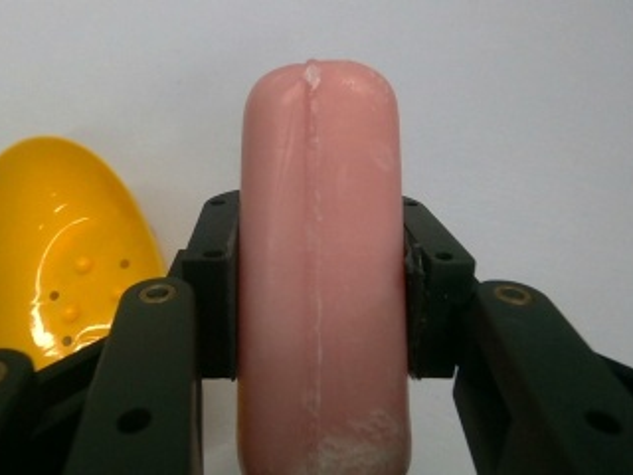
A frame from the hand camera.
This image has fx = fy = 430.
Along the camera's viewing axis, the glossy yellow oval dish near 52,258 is 17 centimeters out.
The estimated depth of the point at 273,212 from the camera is 8 centimeters.
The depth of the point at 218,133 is 23 centimeters.
